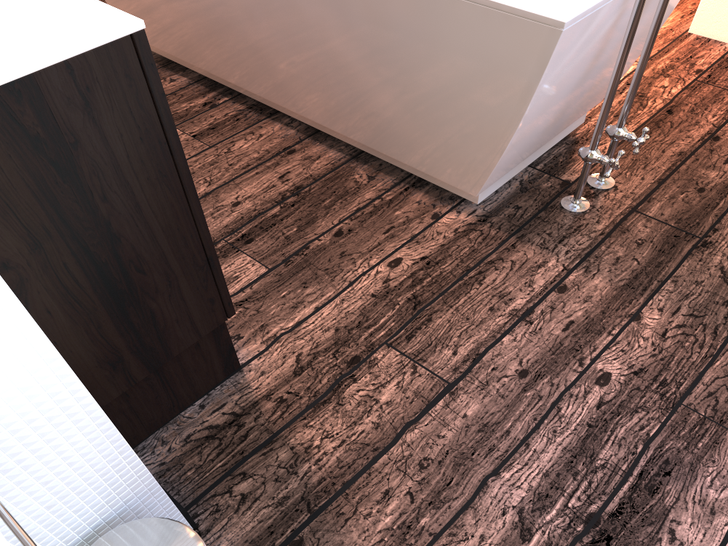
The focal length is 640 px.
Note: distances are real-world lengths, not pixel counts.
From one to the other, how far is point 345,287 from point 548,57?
2.50 feet

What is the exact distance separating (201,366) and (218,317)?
151mm

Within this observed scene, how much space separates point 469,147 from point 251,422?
92 cm

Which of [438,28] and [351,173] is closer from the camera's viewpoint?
[438,28]

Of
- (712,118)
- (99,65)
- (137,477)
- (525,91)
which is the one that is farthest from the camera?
(712,118)

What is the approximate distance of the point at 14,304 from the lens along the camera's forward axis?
688mm

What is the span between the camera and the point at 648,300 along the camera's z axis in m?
1.70

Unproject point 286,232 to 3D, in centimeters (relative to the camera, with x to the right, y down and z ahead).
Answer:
(-23, -12, 194)

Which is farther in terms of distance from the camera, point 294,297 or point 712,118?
point 712,118

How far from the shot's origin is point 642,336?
1615 mm

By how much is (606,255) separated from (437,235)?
1.57 feet

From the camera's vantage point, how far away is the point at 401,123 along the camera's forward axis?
189 cm

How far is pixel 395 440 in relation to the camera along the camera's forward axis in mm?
1431

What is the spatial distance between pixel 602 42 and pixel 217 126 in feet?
4.43

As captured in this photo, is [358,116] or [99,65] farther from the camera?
[358,116]

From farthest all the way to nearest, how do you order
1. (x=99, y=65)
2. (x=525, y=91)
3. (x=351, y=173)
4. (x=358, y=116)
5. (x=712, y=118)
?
1. (x=712, y=118)
2. (x=351, y=173)
3. (x=358, y=116)
4. (x=525, y=91)
5. (x=99, y=65)

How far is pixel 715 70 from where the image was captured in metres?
2.57

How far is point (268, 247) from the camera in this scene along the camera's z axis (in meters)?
1.89

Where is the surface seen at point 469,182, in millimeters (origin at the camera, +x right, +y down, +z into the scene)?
(302, -259, 1854)

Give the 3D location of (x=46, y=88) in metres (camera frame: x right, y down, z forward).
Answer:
(-0.41, -0.24, 0.85)

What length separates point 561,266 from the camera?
1.80 metres

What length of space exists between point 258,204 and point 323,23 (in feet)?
1.86

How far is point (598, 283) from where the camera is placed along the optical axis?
1.75m
